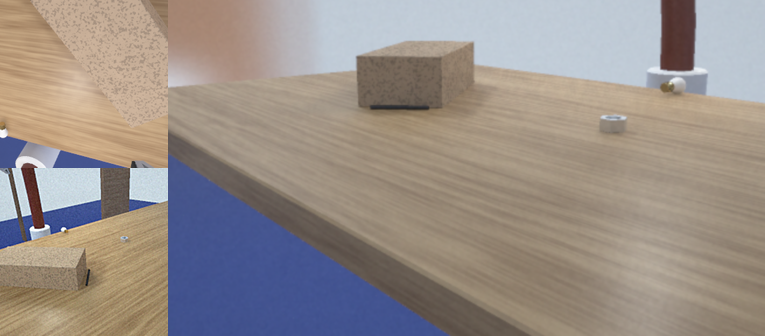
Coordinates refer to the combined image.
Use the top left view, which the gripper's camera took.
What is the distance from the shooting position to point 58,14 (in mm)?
304

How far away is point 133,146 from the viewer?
0.469 m

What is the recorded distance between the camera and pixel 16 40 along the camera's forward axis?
41.3 cm

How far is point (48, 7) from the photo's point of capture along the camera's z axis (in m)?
0.303

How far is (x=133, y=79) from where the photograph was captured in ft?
1.070
